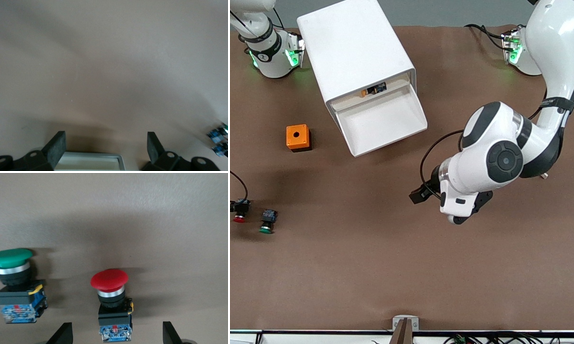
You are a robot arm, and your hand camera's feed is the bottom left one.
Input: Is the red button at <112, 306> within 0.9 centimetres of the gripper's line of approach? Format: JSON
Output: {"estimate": false}
